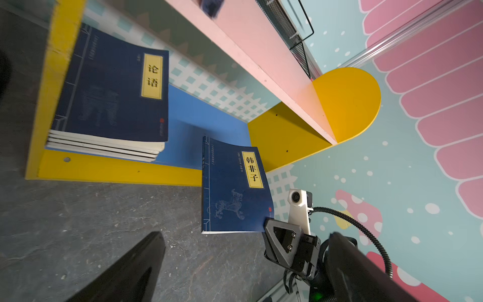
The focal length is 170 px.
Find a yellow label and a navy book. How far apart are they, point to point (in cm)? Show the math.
Yellow label: at (253, 176), depth ≈ 32.8 cm
Navy book: at (237, 201), depth ≈ 28.0 cm
Offset across the image ≈ 4.4 cm
Depth offset = 32.8 − 28.0 = 4.8 cm
Straight-line distance = √(offset across the image² + depth offset²) = √(4.4² + 4.8²) = 6.5 cm
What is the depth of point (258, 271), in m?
0.611
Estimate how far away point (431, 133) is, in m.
0.559
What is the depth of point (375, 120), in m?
0.662
